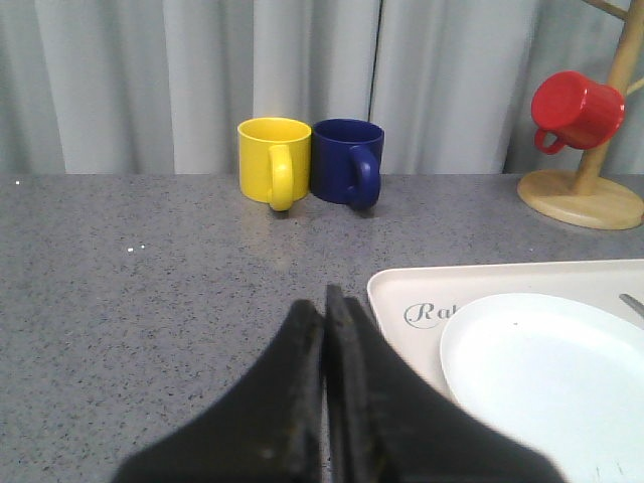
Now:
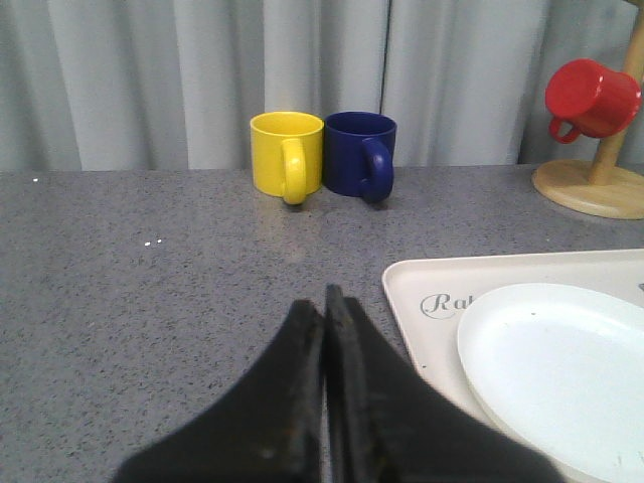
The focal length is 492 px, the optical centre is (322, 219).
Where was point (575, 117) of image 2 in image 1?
[560, 128]
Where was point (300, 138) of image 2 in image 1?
[288, 144]
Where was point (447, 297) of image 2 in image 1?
[431, 306]
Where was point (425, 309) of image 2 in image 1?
[408, 318]
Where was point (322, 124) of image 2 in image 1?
[310, 130]
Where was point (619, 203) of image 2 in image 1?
[602, 214]
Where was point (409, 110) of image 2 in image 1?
[396, 118]
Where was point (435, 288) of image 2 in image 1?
[419, 297]
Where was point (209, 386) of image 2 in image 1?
[190, 398]
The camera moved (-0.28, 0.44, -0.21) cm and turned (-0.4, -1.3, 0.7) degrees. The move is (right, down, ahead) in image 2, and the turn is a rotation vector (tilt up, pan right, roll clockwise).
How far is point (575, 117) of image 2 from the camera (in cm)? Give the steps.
In image 1: (560, 128)
Lens distortion: small
Without the rotation = (560, 128) rotated by (0.4, 1.3, -0.7) degrees = (573, 120)
Parallax in y = 120 − 117 = 3 px, too small to triangulate
Estimated depth ≈ 52.4 cm
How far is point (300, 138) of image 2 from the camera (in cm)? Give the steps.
In image 1: (288, 144)
Lens distortion: small
Without the rotation = (288, 144) rotated by (0.4, 1.3, -0.7) degrees = (298, 141)
Parallax in y = 141 − 138 = 3 px, too small to triangulate
Estimated depth ≈ 55.6 cm
